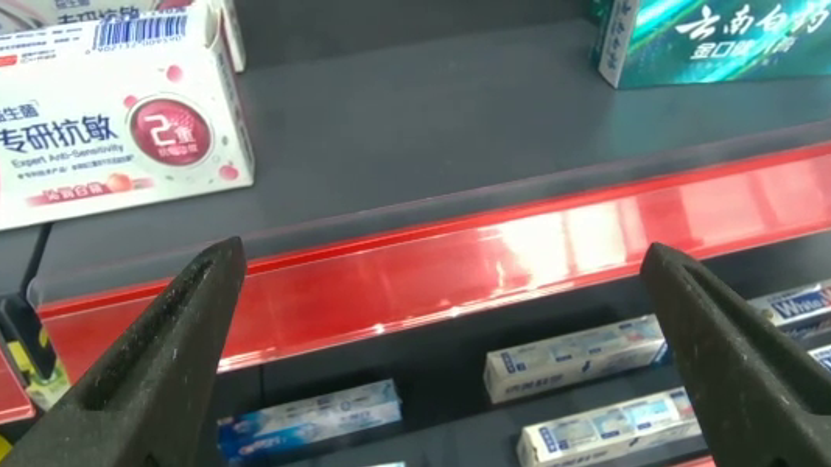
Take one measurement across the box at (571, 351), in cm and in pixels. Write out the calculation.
Real size ~ 6.1 cm
Edges: (568, 335), (579, 382)
Size in the image = sqrt((579 - 568)**2 + (382 - 335)**2) = 48 px
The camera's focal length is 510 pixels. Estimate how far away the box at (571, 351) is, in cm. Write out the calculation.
Depth = focal length * real size / size in the image = 510 * 6.1 / 48 = 64.8 cm
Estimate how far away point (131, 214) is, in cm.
20.8
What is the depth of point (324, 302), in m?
0.201
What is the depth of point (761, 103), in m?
0.247
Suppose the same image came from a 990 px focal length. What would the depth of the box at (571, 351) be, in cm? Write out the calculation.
Depth = focal length * real size / size in the image = 990 * 6.1 / 48 = 125.8 cm
